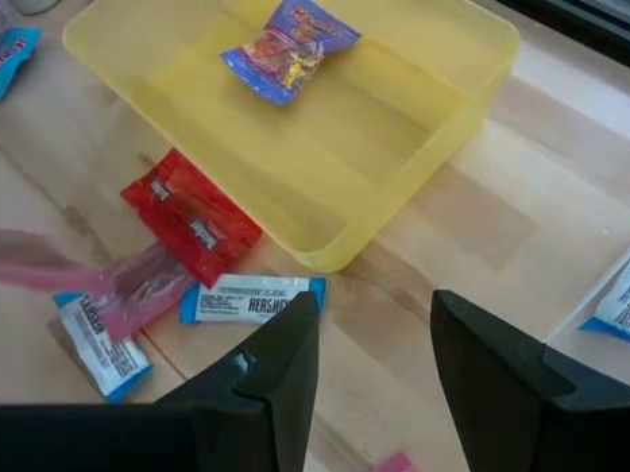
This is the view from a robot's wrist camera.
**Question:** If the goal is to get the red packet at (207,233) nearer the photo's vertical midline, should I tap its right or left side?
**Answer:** left

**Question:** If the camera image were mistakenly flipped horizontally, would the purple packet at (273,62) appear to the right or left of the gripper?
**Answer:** right

